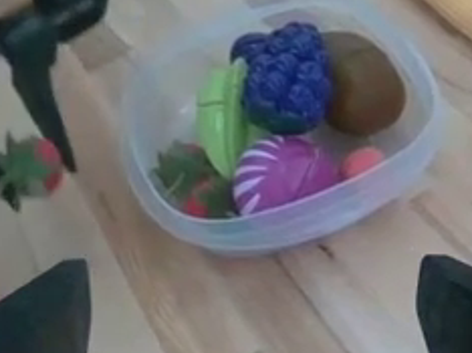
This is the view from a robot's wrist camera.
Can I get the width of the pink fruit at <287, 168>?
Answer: 1.4 in or so.
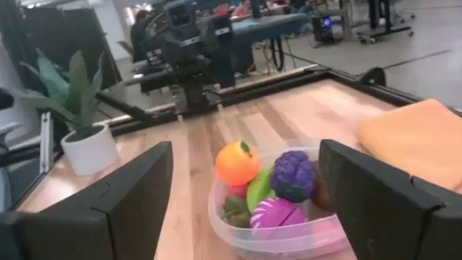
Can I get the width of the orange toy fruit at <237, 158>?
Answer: 2.1 in or so.
